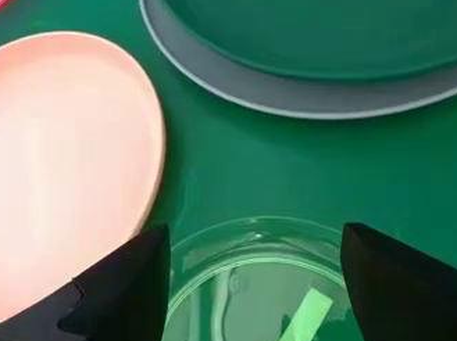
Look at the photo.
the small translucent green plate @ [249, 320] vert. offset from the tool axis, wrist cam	down by 8 centimetres
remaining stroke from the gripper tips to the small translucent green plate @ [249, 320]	8 centimetres
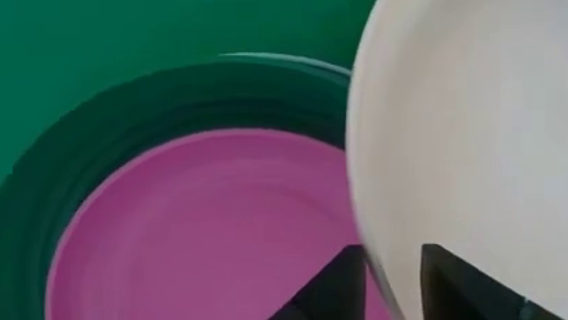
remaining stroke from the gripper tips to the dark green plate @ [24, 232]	9 centimetres
